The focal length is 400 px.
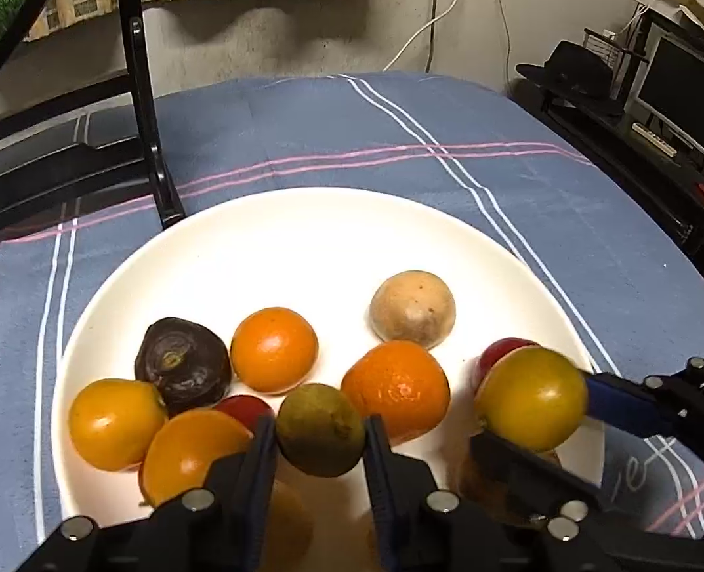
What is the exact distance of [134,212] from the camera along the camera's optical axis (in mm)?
272

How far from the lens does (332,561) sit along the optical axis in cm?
13.3

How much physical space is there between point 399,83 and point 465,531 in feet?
1.53

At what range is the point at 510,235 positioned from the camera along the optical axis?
0.895 ft

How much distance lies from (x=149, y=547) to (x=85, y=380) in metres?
0.12

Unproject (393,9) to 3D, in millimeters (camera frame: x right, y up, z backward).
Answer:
(116, 681, -820)

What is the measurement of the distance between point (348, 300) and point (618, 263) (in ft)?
0.73

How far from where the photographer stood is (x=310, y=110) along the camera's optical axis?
0.36 meters

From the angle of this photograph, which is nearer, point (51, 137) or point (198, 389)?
point (198, 389)

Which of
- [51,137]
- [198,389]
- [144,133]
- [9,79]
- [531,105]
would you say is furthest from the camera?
[531,105]

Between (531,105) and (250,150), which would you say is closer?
(250,150)

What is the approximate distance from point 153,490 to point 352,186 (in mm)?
239

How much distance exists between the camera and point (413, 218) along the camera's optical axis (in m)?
0.24

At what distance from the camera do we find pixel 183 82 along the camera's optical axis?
2.563 ft

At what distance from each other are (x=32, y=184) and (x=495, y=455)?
1.050ft

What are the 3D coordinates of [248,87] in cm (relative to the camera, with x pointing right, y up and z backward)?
(-10.9, 22.4, -40.1)

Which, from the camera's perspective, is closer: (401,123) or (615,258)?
(615,258)

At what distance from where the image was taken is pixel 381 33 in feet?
2.82

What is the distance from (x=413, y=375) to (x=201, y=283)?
126mm

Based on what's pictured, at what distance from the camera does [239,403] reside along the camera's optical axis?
0.15m

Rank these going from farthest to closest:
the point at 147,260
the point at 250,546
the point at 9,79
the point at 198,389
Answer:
the point at 9,79 > the point at 147,260 > the point at 198,389 > the point at 250,546

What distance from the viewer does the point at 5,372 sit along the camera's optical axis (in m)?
0.16

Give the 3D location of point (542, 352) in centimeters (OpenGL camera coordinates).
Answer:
(6.8, -2.2, -13.0)
